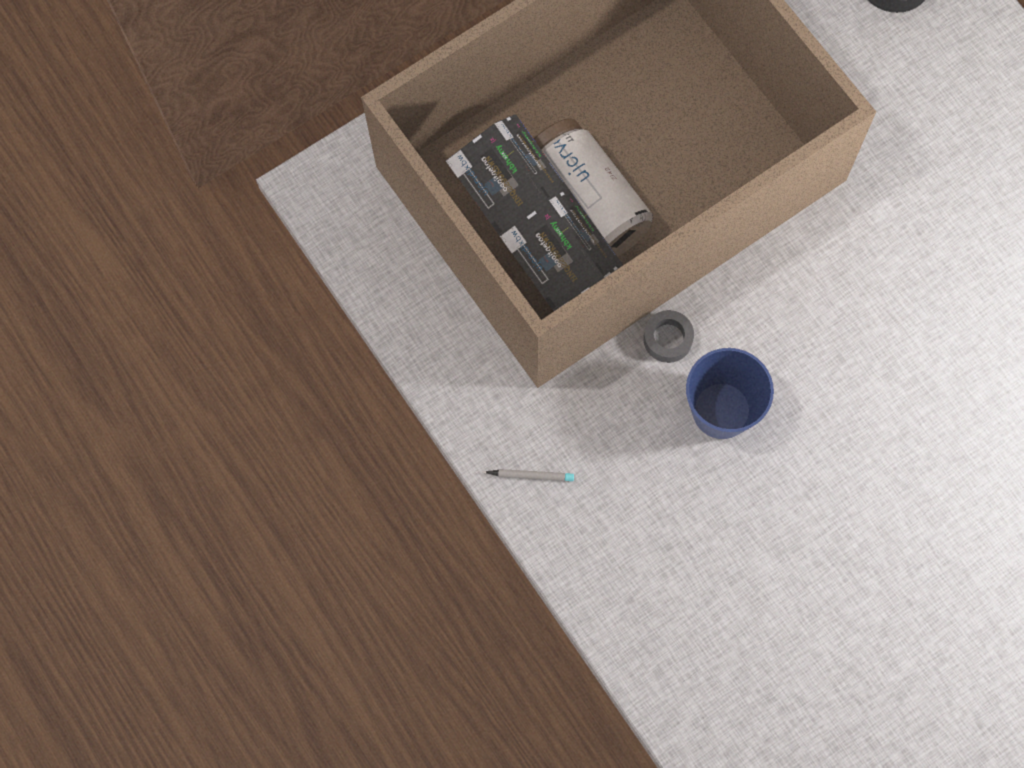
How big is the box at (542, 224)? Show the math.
True span ≈ 18.2 cm
Edge pixels: (479, 135), (588, 288)
Span in the image = √((588 - 479)² + (288 - 135)²) = 188 px
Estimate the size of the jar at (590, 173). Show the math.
True span ≈ 14.7 cm
Edge pixels: (554, 123), (638, 240)
Span in the image = √((638 - 554)² + (240 - 123)²) = 144 px
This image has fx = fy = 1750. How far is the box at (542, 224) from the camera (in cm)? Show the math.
Depth = focal length × true span / span in the image = 1750 × 18.2 / 188 = 169.4 cm
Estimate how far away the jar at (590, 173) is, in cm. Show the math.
Depth = focal length × true span / span in the image = 1750 × 14.7 / 144 = 178.6 cm
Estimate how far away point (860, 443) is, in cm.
177.4
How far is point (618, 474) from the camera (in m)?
1.768
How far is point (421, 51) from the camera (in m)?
2.681
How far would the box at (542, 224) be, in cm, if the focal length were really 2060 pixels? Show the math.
Depth = focal length × true span / span in the image = 2060 × 18.2 / 188 = 199.4 cm
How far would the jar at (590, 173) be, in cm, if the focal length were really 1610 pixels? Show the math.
Depth = focal length × true span / span in the image = 1610 × 14.7 / 144 = 164.4 cm
